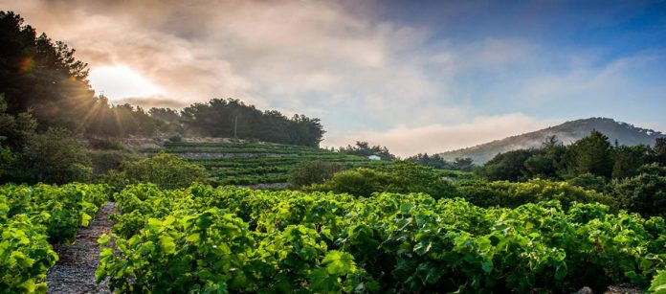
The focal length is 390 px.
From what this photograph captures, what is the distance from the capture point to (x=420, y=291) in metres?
4.81

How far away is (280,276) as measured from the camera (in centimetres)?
379

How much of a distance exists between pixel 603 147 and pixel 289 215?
31.7 metres

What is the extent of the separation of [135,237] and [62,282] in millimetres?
4582

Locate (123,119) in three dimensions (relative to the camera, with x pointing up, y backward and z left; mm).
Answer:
(4076, -57031, 30713)

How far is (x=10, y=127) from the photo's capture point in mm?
21453

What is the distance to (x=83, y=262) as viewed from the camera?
8656 millimetres

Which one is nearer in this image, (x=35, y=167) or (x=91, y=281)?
(x=91, y=281)

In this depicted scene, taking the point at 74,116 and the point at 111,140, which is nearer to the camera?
the point at 74,116

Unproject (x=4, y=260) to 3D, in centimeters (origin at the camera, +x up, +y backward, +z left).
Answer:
(-115, -395, 335)

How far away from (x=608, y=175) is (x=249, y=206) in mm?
31181

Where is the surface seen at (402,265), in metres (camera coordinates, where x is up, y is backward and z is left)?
(-1.42, -4.64, -0.83)

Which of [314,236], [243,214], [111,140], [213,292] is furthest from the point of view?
[111,140]

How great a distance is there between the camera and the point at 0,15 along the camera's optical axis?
29359 mm

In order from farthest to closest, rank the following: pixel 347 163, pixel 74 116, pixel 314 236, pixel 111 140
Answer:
pixel 347 163 > pixel 111 140 > pixel 74 116 > pixel 314 236

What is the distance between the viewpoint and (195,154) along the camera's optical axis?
177ft

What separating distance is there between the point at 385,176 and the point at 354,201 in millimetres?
12054

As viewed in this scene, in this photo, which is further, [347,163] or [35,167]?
[347,163]

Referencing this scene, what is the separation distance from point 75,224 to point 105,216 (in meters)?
7.10

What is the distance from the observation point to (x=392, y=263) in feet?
17.0

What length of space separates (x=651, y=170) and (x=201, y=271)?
103 feet

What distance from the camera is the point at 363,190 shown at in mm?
21203

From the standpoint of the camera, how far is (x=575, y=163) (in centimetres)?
3180
